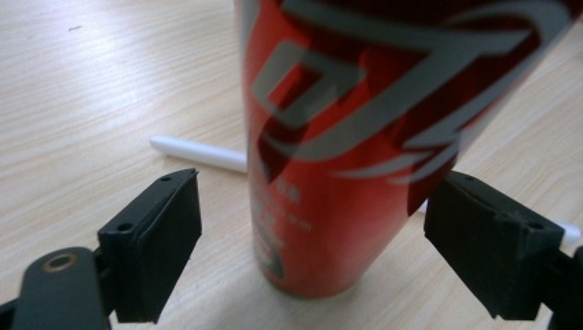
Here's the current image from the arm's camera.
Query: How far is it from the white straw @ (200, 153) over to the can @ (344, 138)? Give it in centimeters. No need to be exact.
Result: Approximately 13 cm.
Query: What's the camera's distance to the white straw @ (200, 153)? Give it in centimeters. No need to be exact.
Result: Approximately 17 cm.
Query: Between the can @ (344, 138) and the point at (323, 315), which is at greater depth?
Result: The point at (323, 315).
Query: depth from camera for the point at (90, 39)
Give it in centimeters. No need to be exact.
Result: Approximately 24 cm.
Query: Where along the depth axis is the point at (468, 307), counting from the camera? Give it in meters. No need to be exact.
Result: Approximately 0.14 m.
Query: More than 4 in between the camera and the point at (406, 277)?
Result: Yes.
